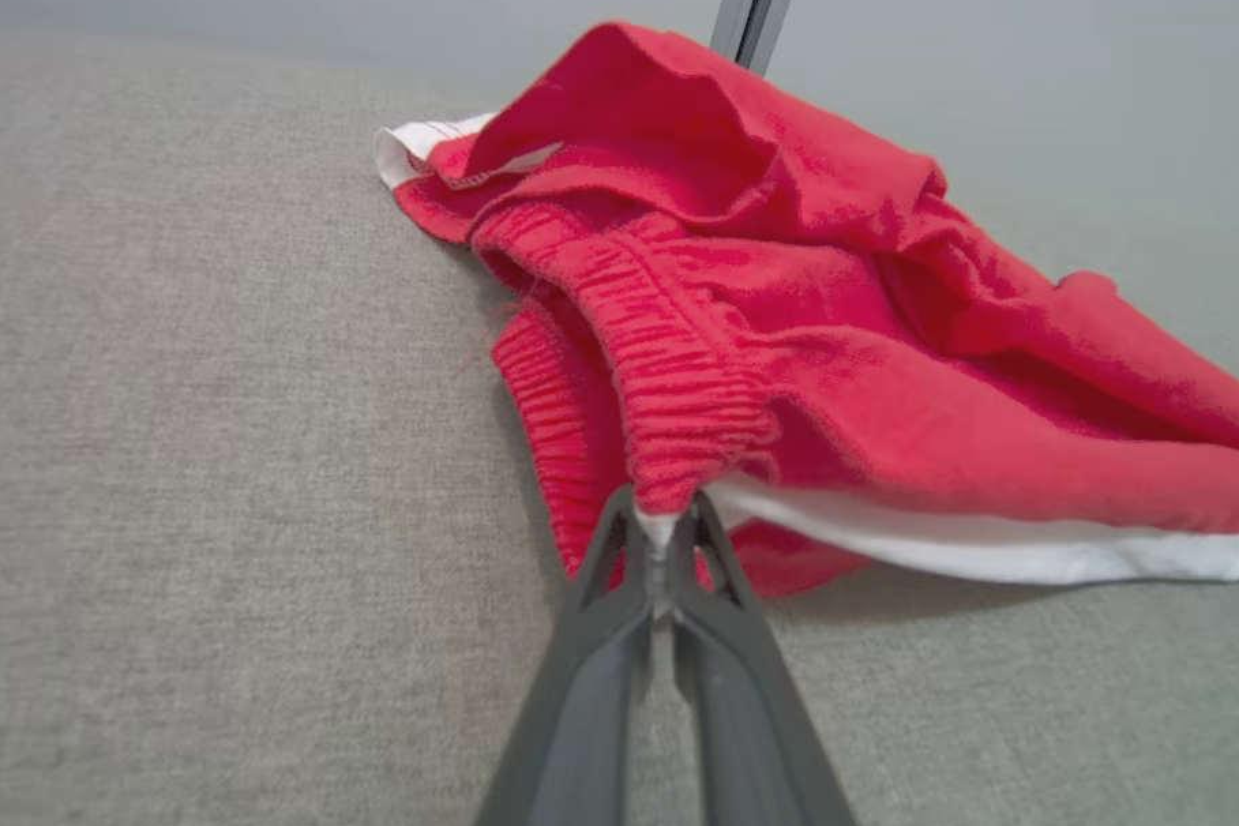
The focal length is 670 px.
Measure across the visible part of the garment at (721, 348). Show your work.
Actual size: about 27.1 cm
Opposite edges: (391, 187), (1188, 577)
Size in the image = sqrt((1188 - 391)^2 + (577 - 187)^2) = 887 px
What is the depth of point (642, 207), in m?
0.162
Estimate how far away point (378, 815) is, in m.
0.105
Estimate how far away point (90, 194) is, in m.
0.182
